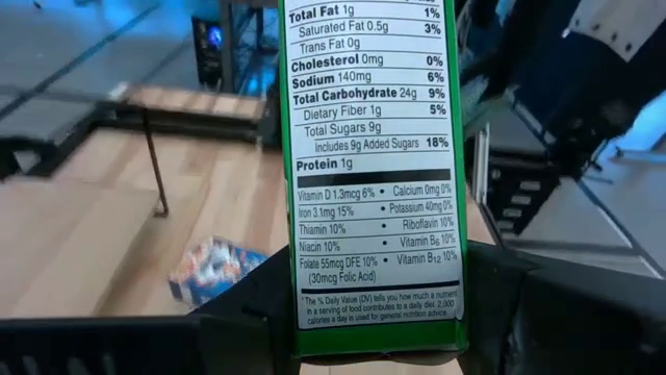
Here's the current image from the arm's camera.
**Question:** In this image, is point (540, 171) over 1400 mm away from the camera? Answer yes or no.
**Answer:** no

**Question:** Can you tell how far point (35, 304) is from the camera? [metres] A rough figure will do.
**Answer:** 0.34 m

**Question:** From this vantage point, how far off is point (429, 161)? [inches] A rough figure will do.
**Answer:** 3 in

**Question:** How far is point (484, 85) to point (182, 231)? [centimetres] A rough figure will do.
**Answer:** 53 cm

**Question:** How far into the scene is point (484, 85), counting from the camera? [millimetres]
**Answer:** 564 mm

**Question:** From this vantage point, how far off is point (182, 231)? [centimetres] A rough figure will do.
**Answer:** 48 cm

